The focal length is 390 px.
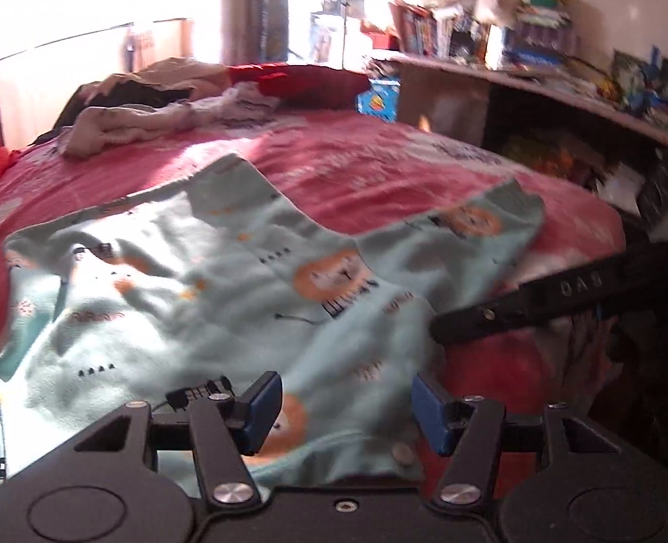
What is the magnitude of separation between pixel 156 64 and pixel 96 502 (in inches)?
53.94

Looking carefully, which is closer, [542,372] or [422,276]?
[542,372]

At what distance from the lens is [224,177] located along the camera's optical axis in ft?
1.372

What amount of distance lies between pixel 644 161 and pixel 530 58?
2.011 ft

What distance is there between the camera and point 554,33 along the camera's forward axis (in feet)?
3.713

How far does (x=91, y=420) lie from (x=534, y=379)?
0.280 m

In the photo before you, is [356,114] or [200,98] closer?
[356,114]

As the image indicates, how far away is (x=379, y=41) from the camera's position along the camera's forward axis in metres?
1.608

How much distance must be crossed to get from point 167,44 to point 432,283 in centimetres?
372.1

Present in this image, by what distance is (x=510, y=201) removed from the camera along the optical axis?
0.405 m

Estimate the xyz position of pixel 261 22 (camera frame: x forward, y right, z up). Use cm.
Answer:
(195.3, -44.8, 151.2)

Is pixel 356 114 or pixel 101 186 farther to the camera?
pixel 356 114

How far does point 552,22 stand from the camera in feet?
3.649

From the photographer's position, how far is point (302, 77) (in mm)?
824

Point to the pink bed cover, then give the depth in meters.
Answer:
[372, 164], 0.530 meters

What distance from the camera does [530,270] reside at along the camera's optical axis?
12.86 inches

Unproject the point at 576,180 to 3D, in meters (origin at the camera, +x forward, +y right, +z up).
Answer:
(1.047, 0.786, 0.306)

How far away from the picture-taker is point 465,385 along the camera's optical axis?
0.728 feet
